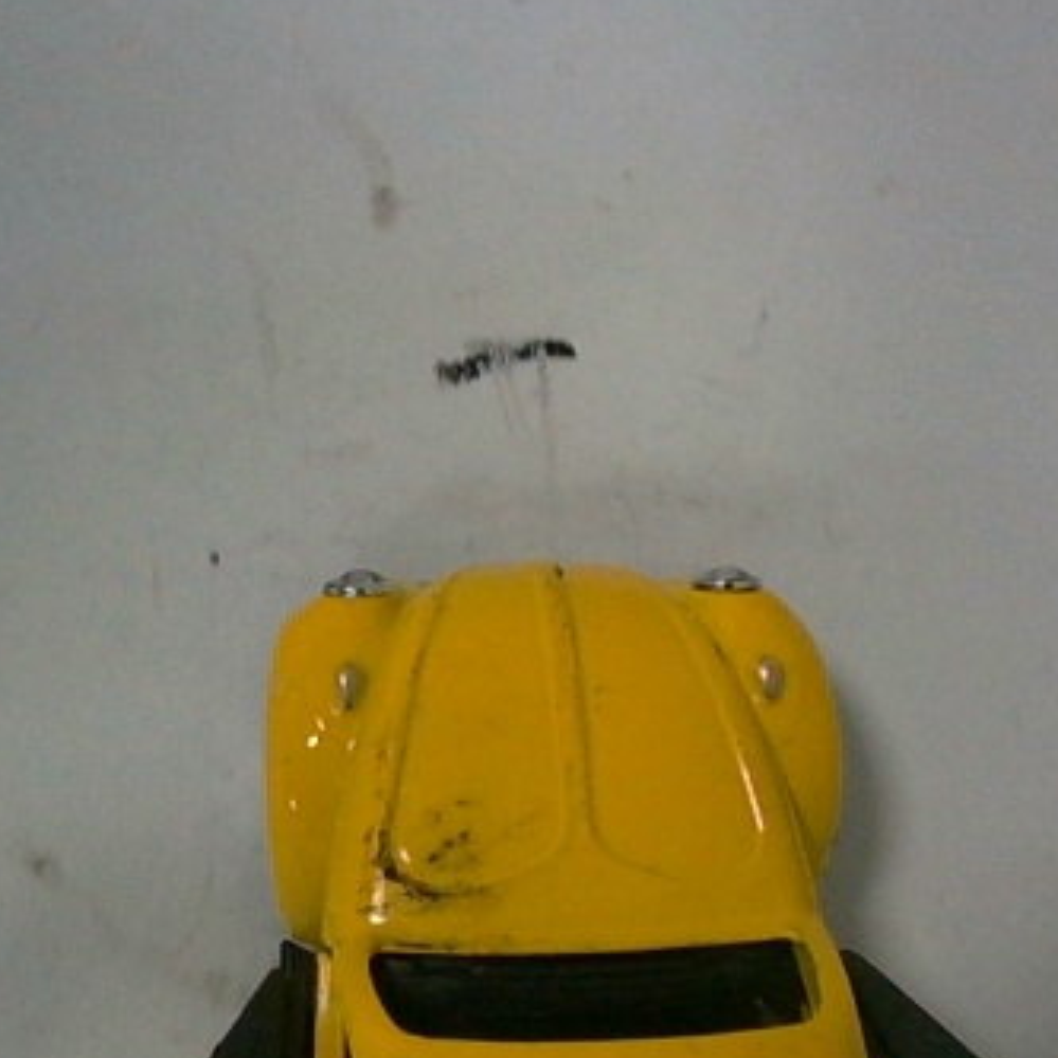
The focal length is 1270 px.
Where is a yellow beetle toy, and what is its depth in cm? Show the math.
Pixel: (573, 989)
Edge pixels: (316, 1030), (852, 1006)
Apparent span = sqrt((852 - 316)**2 + (1030 - 1006)**2) = 537 px
Actual span ~ 3.6 cm
Depth = focal length * actual span / apparent span = 1270 * 3.6 / 537 = 8.5 cm
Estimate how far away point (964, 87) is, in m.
0.15
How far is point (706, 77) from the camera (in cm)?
14.9
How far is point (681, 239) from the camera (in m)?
0.14
